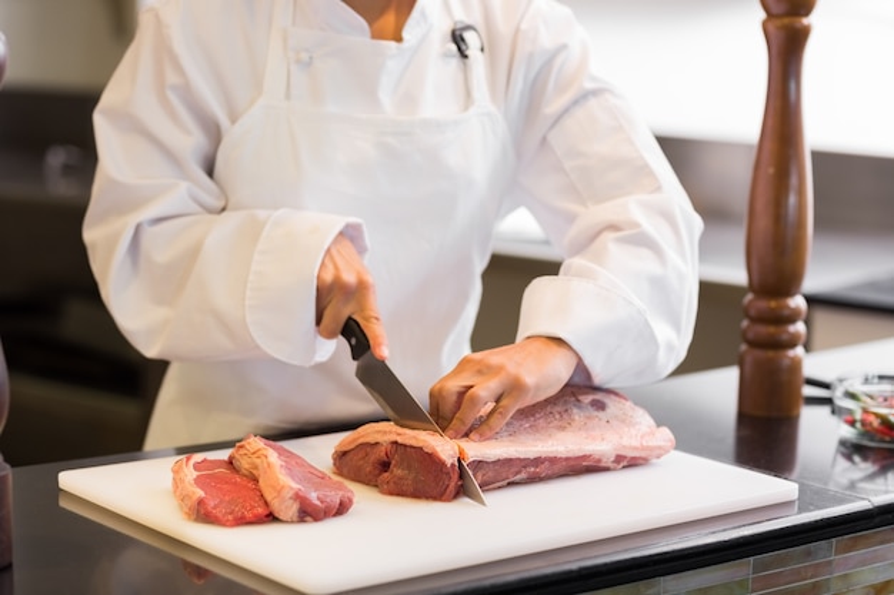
<question>The raw meat at (510, 450), length end to end?
A) 0.63 meters
B) 0.34 meters
C) 0.10 meters
D) 0.19 meters</question>
<answer>B</answer>
